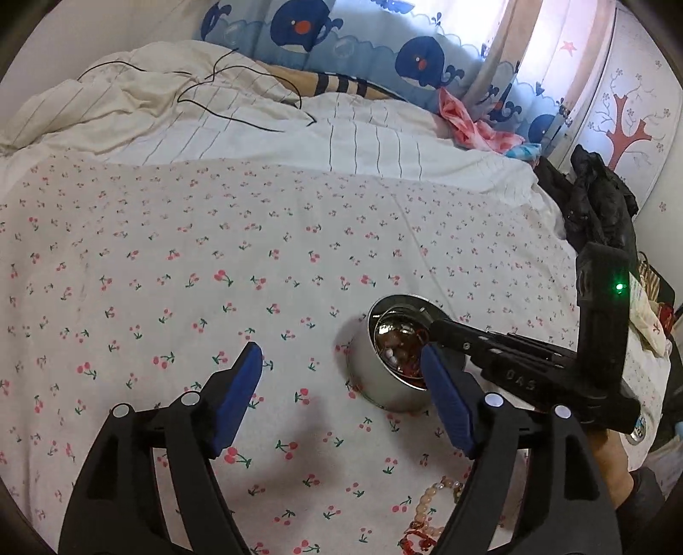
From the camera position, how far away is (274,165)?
0.408m

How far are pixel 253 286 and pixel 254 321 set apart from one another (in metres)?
0.039

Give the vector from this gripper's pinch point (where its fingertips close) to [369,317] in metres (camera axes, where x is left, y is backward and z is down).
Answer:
(-0.024, -0.079, -0.004)

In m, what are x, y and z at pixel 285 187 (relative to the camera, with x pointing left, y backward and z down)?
(0.079, -0.363, -0.133)

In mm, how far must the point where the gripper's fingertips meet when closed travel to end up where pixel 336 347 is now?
102

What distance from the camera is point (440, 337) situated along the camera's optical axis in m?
0.198

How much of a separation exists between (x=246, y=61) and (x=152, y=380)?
2.867 feet

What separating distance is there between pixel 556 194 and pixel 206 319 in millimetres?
1123

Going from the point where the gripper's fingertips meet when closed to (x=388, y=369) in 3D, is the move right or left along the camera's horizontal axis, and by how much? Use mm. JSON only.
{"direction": "right", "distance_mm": 35}

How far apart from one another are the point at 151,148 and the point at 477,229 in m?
0.628

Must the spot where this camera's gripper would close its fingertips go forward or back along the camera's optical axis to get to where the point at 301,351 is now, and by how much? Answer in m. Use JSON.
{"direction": "forward", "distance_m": 0.082}

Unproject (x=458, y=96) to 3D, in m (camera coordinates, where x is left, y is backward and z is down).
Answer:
(-0.492, -0.815, -0.755)

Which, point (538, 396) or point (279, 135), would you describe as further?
point (279, 135)

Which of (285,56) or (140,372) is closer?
(140,372)

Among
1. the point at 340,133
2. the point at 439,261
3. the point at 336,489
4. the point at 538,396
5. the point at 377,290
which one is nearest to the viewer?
the point at 538,396

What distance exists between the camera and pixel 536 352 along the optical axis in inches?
6.03

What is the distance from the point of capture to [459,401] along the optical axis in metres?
0.076

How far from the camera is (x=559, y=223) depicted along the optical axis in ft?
2.119

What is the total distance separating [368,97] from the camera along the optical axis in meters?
0.772

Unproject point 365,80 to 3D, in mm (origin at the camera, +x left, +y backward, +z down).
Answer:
(-95, -766, -727)

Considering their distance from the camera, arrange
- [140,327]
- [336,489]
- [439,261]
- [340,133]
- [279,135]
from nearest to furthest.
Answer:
[336,489] → [140,327] → [439,261] → [279,135] → [340,133]

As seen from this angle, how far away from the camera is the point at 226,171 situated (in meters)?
0.353

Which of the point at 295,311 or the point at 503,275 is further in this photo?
the point at 503,275

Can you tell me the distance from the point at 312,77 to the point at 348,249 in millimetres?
723

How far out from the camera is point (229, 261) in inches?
9.57

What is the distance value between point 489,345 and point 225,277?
0.222 metres

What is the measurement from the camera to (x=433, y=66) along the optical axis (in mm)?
735
